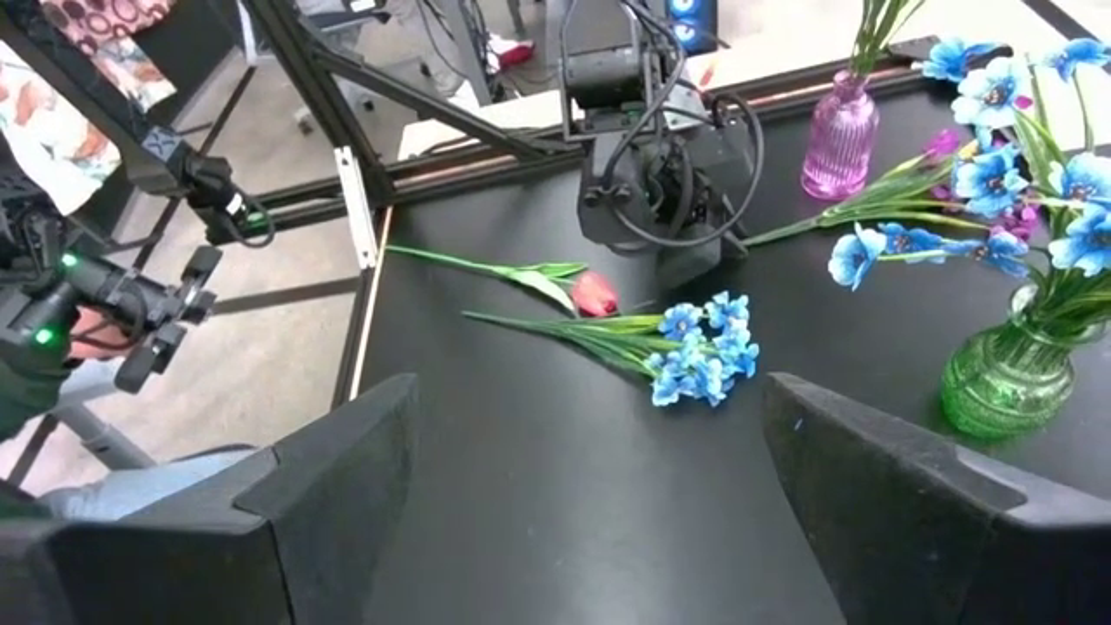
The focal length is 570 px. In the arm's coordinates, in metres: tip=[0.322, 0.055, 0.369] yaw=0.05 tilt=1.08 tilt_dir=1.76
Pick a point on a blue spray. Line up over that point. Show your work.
Blue spray: at (696, 348)
Spot straight below the gripper: below the image
Offset right in the image ≈ 0.032 m
Offset up in the image ≈ 0.243 m
Image right, in the arm's axes = (cos(yaw), sin(yaw)) = (cos(0.05), sin(0.05)) = (0.999, 0.050)
Image up, in the arm's axes = (-sin(yaw), cos(yaw)) = (-0.050, 0.999)
Move = offset right × image right + offset up × image up = 0.032 × (0.999, 0.050) + 0.243 × (-0.050, 0.999) = (0.020, 0.244) m
Target = tip + move = (0.322, 0.055) + (0.020, 0.244) = (0.342, 0.299) m
Distance to move = √(0.020² + 0.244²) = 0.245 m
Lined up already (within 0.02 m)? 0.245 ≥ 0.02, so no
